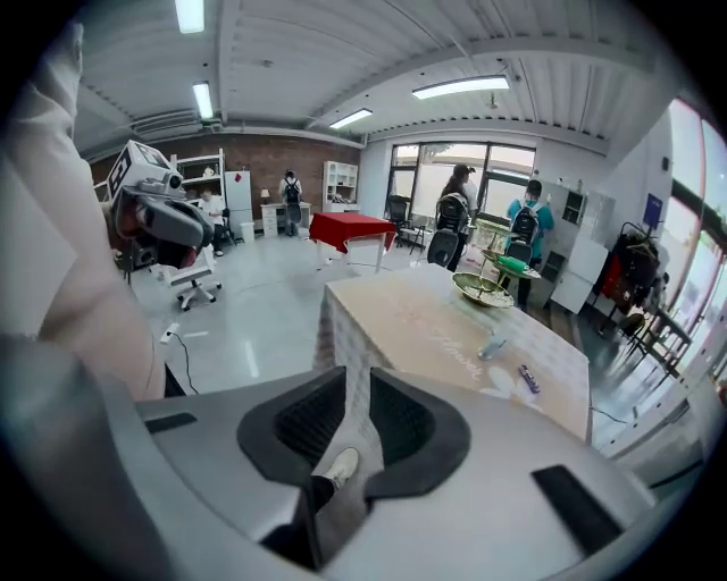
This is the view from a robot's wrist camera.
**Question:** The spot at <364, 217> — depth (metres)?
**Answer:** Looks like 1.974 m.

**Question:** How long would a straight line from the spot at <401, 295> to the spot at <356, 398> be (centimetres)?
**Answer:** I get 40.0 cm.

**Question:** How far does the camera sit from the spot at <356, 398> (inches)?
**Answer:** Its depth is about 21.6 in.

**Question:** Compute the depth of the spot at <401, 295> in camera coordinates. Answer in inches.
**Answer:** That's 21.7 in.

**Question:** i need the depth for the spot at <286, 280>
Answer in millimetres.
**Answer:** The spot at <286, 280> sits about 2079 mm away.

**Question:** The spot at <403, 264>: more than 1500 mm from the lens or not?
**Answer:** Yes.

